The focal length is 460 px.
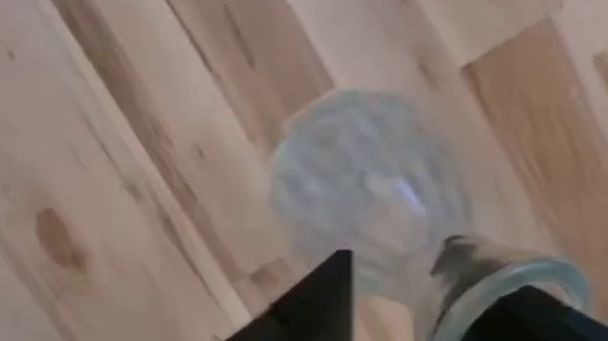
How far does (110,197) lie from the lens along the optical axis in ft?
0.72

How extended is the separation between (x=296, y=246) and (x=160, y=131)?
0.08 metres

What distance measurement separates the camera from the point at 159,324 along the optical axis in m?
0.22

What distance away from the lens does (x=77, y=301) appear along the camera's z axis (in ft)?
0.77

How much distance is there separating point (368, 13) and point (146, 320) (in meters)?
0.17

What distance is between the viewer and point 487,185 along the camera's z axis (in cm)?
17.4

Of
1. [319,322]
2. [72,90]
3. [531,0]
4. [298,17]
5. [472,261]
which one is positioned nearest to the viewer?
[319,322]

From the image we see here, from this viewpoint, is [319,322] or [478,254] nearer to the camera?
[319,322]

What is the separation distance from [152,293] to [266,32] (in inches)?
5.15

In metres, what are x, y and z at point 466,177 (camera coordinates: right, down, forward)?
(0.066, 0.003, 0.176)

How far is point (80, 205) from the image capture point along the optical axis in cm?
22.5

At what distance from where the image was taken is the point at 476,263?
9.0 centimetres

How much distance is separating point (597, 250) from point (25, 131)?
0.25 meters

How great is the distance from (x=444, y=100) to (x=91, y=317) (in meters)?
0.20

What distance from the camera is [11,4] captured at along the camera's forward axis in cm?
21.8

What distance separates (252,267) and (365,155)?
73 millimetres

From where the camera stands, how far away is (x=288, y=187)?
19.6cm

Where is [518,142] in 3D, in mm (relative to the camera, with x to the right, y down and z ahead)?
(84, -11, 168)

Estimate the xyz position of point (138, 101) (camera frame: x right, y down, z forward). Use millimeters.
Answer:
(-70, -29, 209)

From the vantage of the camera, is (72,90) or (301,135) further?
(72,90)

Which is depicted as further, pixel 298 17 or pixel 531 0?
pixel 298 17

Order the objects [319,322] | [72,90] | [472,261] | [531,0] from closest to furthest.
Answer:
1. [319,322]
2. [472,261]
3. [531,0]
4. [72,90]

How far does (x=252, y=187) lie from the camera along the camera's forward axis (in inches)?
7.91
